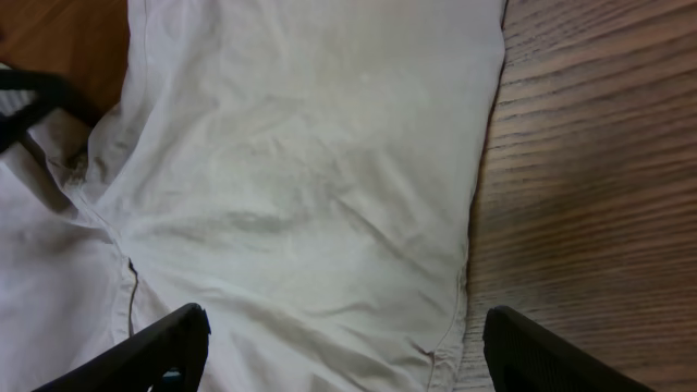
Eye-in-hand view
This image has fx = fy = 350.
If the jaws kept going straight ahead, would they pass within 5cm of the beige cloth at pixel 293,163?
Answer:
yes
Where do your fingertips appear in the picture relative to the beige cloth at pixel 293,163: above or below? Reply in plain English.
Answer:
In the picture, the fingertips are below the beige cloth at pixel 293,163.
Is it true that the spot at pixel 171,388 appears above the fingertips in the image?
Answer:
No.
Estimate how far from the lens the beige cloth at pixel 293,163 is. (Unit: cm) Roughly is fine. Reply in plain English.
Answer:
The depth is 25cm.
